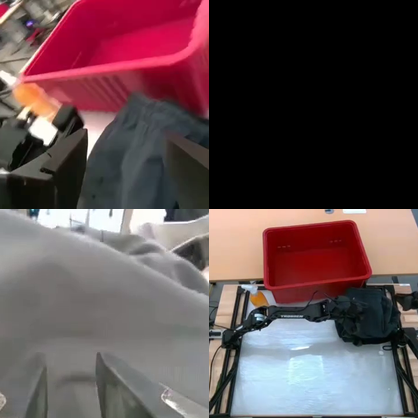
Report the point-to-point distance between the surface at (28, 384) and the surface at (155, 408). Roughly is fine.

It's about 3 cm.

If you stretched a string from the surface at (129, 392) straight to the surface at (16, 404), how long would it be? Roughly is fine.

Somewhere around 3 cm.

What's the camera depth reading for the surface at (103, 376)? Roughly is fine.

The surface at (103, 376) sits about 10 cm away.

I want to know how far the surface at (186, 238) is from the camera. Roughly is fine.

Looks like 30 cm.

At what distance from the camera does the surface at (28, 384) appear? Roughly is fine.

Estimated at 7 cm.

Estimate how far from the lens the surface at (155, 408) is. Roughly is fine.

The surface at (155, 408) sits about 7 cm away.

